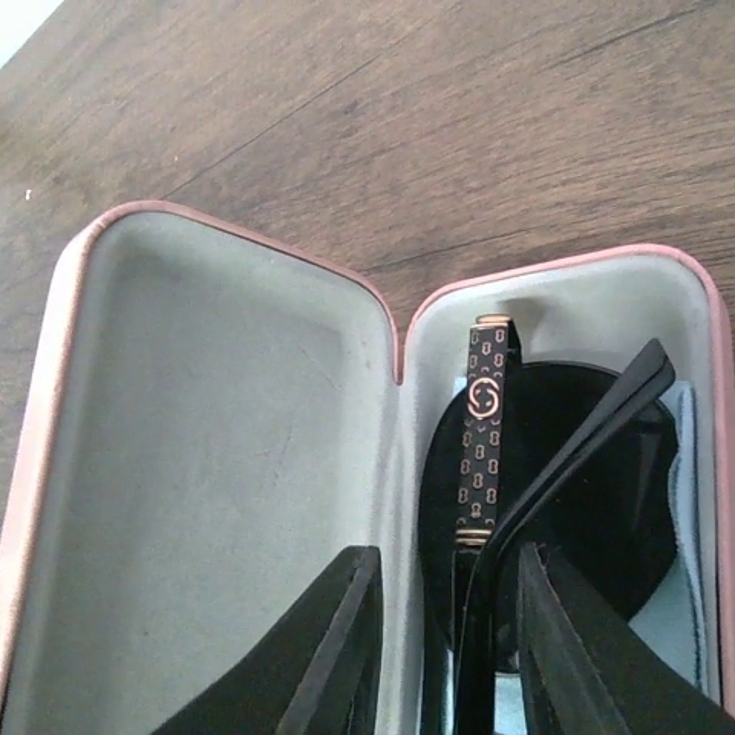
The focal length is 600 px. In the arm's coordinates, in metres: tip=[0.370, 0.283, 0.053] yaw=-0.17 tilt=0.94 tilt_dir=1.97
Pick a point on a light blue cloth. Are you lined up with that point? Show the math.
Light blue cloth: pixel (688, 506)
Going straight down, the gripper lands at: (472, 582)
Error right in the picture ≈ 0.032 m
Error up in the picture ≈ 0.012 m
Picture right, in the arm's axes = (cos(yaw), sin(yaw)) = (cos(-0.17), sin(-0.17)) = (0.986, -0.169)
Picture up, in the arm's axes = (-sin(yaw), cos(yaw)) = (0.169, 0.986)
Move = error right * picture right + error up * picture up = 0.032 * (0.986, -0.169) + 0.012 * (0.169, 0.986) = (0.034, 0.006) m
New position = tip + move = (0.370, 0.283) + (0.034, 0.006) = (0.404, 0.289) m
Length of the move = sqrt(0.034^2 + 0.006^2) = 0.035 m
Lined up (within 0.02 m)? 0.035 >= 0.02, so no
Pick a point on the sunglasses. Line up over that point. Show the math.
Sunglasses: pixel (596, 536)
Going straight down, the gripper lands at: (472, 582)
Error right in the picture ≈ 0.015 m
Error up in the picture ≈ 0.008 m
Picture right, in the arm's axes = (cos(yaw), sin(yaw)) = (cos(-0.17), sin(-0.17)) = (0.986, -0.169)
Picture up, in the arm's axes = (-sin(yaw), cos(yaw)) = (0.169, 0.986)
Move = error right * picture right + error up * picture up = 0.015 * (0.986, -0.169) + 0.008 * (0.169, 0.986) = (0.016, 0.005) m
New position = tip + move = (0.370, 0.283) + (0.016, 0.005) = (0.386, 0.288) m
Length of the move = sqrt(0.016^2 + 0.005^2) = 0.017 m
Already lined up (within 0.02 m)? 0.017 < 0.02, so yes
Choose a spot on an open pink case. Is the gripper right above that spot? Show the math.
Open pink case: pixel (213, 460)
Going straight down, the gripper lands at: (472, 582)
Error right in the picture ≈ -0.040 m
Error up in the picture ≈ 0.021 m
Picture right, in the arm's axes = (cos(yaw), sin(yaw)) = (cos(-0.17), sin(-0.17)) = (0.986, -0.169)
Picture up, in the arm's axes = (-sin(yaw), cos(yaw)) = (0.169, 0.986)
Move = error right * picture right + error up * picture up = -0.040 * (0.986, -0.169) + 0.021 * (0.169, 0.986) = (-0.036, 0.027) m
New position = tip + move = (0.370, 0.283) + (-0.036, 0.027) = (0.334, 0.310) m
Length of the move = sqrt((-0.036)^2 + 0.027^2) = 0.045 m
Lined up (within 0.02 m)? 0.045 >= 0.02, so no
